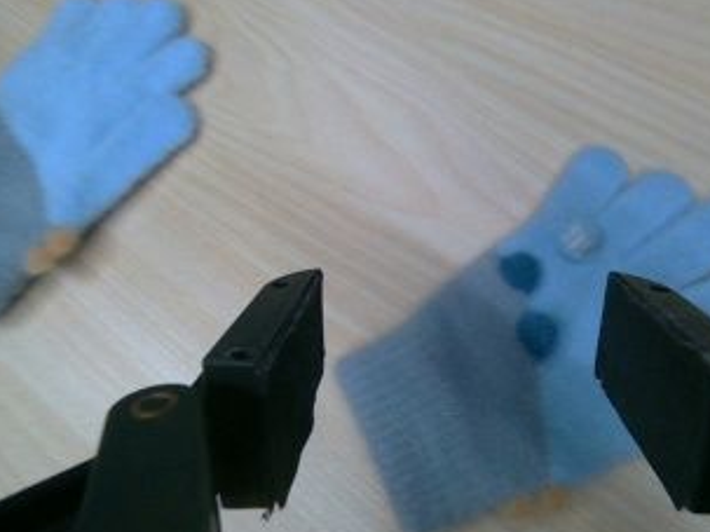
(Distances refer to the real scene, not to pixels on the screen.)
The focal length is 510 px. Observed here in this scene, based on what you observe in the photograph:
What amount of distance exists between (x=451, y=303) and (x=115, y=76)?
0.507 feet

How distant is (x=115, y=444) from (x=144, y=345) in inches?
5.02

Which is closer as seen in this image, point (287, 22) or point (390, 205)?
point (390, 205)

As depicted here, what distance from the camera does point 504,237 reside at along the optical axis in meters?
0.163

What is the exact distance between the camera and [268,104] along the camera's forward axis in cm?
19.5

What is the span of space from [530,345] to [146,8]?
0.194 meters

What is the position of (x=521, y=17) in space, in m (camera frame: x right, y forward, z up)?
(0.061, 0.180, 0.091)

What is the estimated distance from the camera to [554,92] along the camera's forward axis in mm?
170

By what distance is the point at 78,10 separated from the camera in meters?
0.219

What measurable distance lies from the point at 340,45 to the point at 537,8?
0.074 m

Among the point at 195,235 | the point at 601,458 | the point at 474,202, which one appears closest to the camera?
the point at 601,458

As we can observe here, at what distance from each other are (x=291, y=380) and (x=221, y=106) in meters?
0.148

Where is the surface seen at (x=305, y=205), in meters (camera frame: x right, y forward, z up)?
(-0.017, 0.181, 0.021)

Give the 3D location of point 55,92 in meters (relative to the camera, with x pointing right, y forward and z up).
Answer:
(-0.112, 0.204, 0.065)

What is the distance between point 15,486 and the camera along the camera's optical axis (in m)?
0.180

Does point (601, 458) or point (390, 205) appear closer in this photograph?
point (601, 458)

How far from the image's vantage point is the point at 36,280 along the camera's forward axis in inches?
7.79

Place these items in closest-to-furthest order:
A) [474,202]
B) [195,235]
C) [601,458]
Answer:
[601,458] → [474,202] → [195,235]

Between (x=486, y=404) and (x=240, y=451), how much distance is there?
0.086m

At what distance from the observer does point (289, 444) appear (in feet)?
0.263

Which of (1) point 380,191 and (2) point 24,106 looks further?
(2) point 24,106

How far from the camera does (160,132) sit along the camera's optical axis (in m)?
0.193

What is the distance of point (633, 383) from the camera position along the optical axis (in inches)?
3.26
